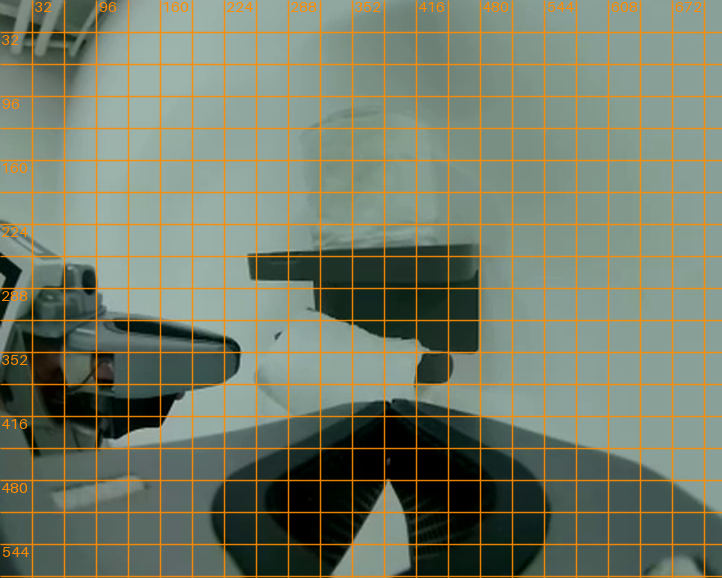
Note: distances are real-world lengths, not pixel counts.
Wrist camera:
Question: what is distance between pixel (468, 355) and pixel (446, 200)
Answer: 13.8 centimetres

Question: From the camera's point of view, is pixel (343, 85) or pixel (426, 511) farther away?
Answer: pixel (343, 85)

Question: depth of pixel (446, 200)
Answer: 22.1 centimetres

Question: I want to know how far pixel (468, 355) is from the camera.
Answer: 23.4 centimetres

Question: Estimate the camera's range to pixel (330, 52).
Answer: 24.6 centimetres

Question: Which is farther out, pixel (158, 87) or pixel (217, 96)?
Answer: pixel (158, 87)

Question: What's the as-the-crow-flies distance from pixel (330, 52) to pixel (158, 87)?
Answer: 45.6 centimetres

